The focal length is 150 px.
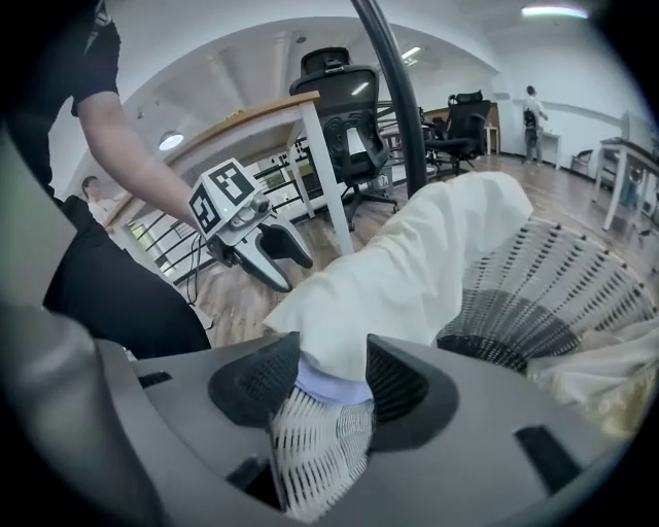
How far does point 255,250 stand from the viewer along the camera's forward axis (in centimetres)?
20.3

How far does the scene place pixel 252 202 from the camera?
0.648ft

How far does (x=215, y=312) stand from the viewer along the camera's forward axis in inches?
32.60

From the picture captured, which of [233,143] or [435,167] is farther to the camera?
[435,167]

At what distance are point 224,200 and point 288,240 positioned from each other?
0.381 feet

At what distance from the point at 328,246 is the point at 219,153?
2.527 feet

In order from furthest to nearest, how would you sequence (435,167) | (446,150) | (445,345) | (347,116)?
(435,167) → (446,150) → (347,116) → (445,345)

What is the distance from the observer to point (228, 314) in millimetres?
783

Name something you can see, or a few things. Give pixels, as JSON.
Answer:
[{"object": "pale lilac hem", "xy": [327, 390]}]

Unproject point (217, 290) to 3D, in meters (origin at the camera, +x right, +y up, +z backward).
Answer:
(-0.866, -0.226, -1.019)

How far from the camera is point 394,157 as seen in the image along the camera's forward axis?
198.0 centimetres

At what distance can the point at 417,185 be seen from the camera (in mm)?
304

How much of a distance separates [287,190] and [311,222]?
0.45 meters

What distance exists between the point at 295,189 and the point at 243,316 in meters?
1.29

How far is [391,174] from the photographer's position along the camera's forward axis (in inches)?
53.43

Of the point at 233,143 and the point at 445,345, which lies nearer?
the point at 445,345

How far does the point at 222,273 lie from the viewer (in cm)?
122.4

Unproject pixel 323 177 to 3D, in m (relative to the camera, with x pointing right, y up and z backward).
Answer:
(-0.029, 0.318, -0.548)
